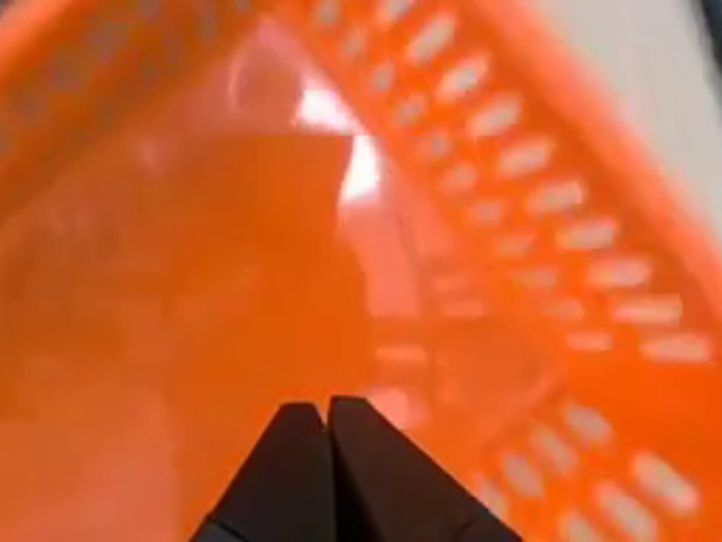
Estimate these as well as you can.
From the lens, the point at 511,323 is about 18.9cm away.
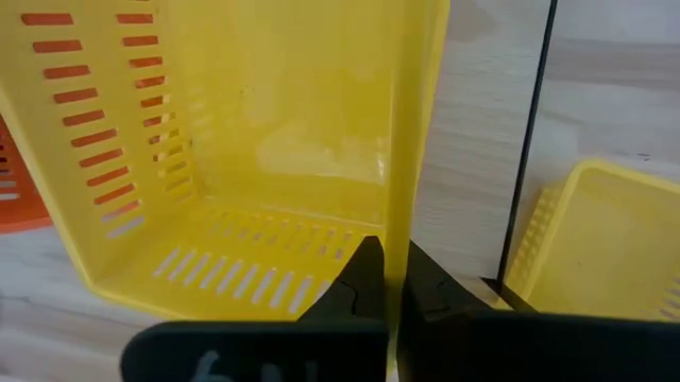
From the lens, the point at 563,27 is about 20.6cm away.
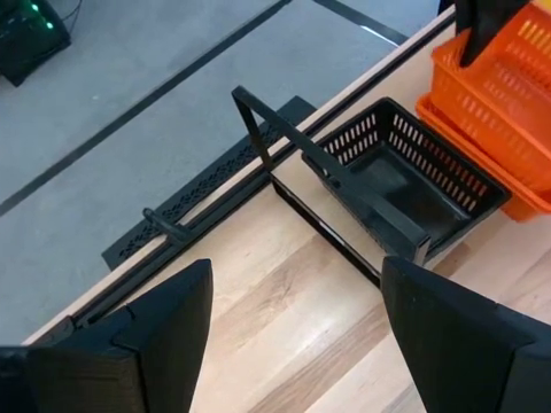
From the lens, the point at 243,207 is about 47.9cm away.
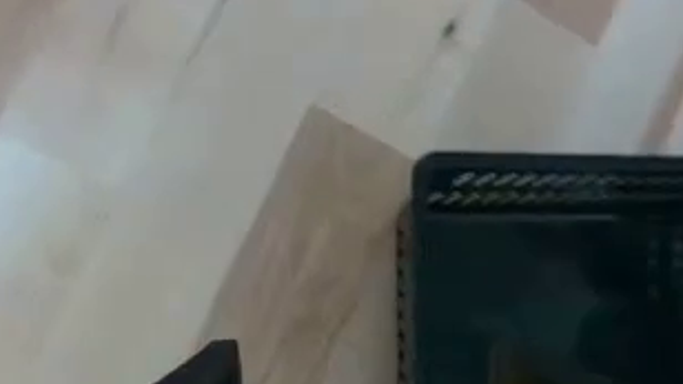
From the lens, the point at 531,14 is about 28.6cm away.
